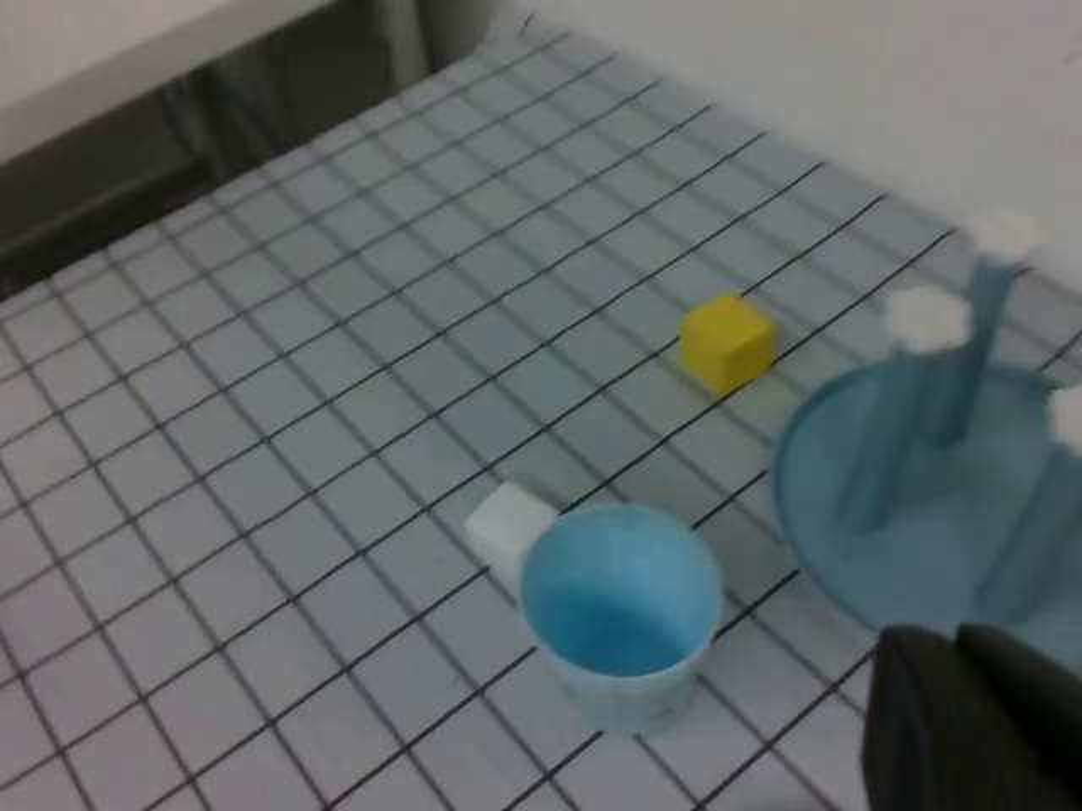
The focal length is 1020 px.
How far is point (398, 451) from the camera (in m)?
0.55
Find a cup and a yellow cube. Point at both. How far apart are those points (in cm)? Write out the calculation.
Cup: pixel (614, 583), depth ≈ 43.9 cm
Yellow cube: pixel (727, 338), depth ≈ 53.2 cm
Offset in the image plane ≈ 13.1 cm
Depth offset = 53.2 − 43.9 = 9.3 cm
Straight-line distance = √(offset in the image plane² + depth offset²) = √(13.1² + 9.3²) = 16.1 cm
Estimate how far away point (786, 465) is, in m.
0.51
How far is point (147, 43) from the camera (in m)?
0.70
